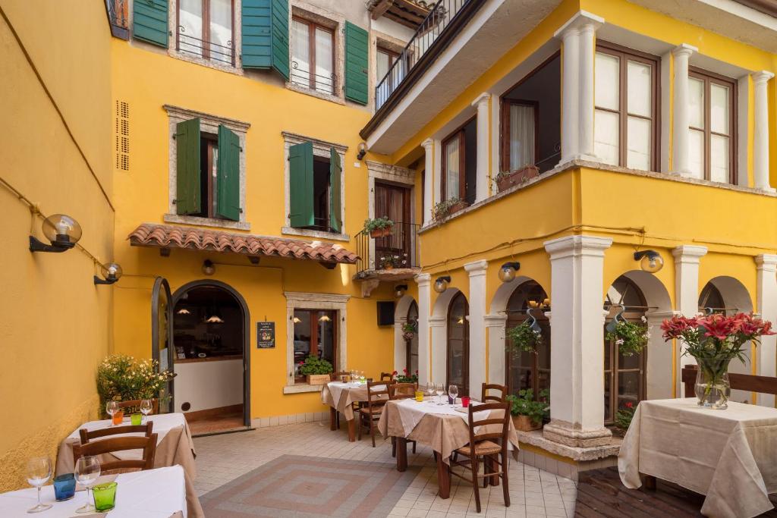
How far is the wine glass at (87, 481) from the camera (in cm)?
267.4
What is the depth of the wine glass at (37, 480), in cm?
252.0
